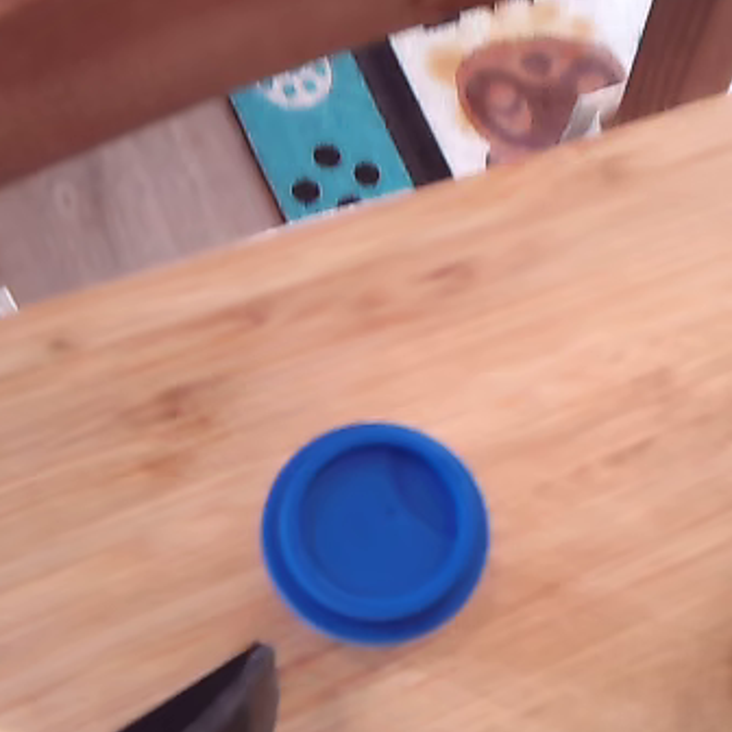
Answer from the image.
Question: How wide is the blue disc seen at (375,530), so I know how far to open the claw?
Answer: approx. 3.7 cm

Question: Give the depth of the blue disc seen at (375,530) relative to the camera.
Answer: approx. 16.0 cm

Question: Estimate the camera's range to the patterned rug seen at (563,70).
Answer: approx. 113.3 cm

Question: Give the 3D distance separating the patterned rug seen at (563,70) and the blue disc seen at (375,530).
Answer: approx. 107.5 cm

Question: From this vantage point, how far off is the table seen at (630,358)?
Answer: approx. 22.5 cm

